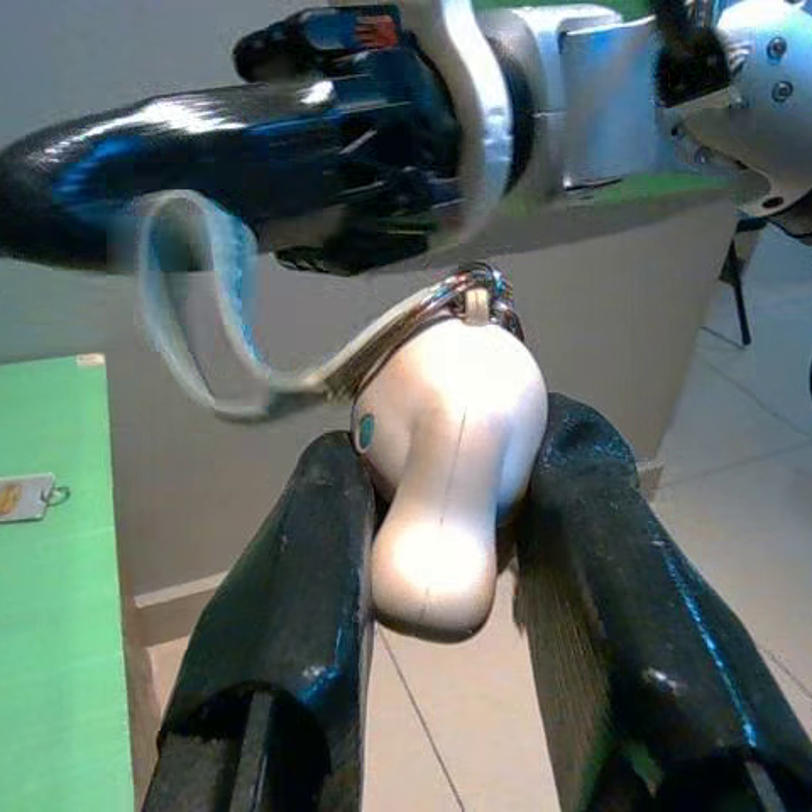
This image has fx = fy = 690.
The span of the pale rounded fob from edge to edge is 0.02 meters.
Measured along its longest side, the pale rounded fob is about 0.04 meters.
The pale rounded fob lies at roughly 0.08 meters from the camera.
